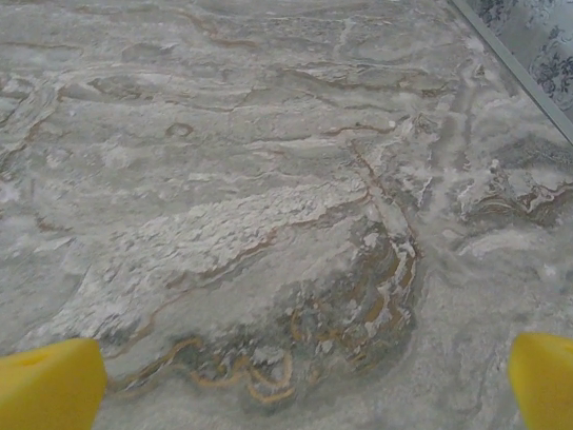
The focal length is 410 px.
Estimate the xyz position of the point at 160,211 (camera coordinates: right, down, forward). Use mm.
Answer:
(-60, -2, 198)

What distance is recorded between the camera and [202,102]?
0.800ft

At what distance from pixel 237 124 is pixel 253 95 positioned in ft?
0.09

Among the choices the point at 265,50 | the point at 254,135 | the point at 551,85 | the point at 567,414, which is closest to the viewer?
the point at 567,414

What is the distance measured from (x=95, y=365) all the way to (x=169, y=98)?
0.18 meters

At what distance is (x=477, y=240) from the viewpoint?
20.1 centimetres

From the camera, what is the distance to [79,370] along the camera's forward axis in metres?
0.09

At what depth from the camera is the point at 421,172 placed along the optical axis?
225 millimetres

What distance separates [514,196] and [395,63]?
4.93 inches

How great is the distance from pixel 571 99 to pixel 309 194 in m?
0.28

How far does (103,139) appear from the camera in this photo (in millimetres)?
221

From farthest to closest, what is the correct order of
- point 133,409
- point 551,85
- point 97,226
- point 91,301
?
1. point 551,85
2. point 97,226
3. point 91,301
4. point 133,409

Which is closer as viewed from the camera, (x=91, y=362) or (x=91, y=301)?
(x=91, y=362)

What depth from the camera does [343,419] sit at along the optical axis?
0.495ft

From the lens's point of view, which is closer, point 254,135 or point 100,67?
point 254,135

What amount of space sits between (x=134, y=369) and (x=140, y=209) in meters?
0.07

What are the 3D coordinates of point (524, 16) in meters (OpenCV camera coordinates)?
(0.225, -0.189, 0.372)

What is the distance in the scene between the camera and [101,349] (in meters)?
0.16

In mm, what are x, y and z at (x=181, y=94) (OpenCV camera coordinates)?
(-63, -73, 247)

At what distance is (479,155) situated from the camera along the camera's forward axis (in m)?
0.24

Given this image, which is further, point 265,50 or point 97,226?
point 265,50

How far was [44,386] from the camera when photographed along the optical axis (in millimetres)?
78

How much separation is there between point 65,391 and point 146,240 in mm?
108
